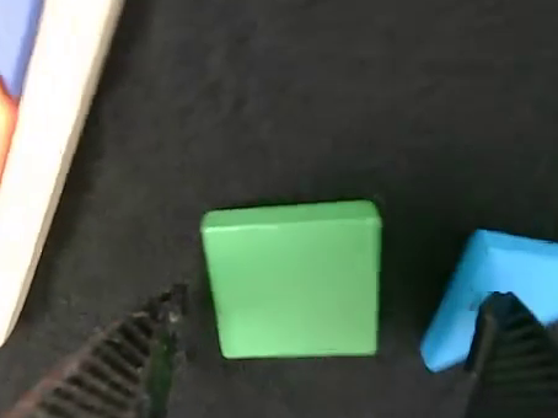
Operator: Quick check: width of the green square?
(A) 8 mm (B) 17 mm (C) 36 mm
Robot: C
